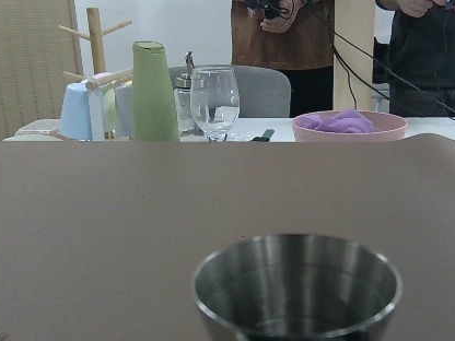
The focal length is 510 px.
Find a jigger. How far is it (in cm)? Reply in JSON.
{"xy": [295, 306], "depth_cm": 13.9}
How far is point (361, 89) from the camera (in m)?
1.264
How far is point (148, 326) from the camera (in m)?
0.298
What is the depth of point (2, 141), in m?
0.725
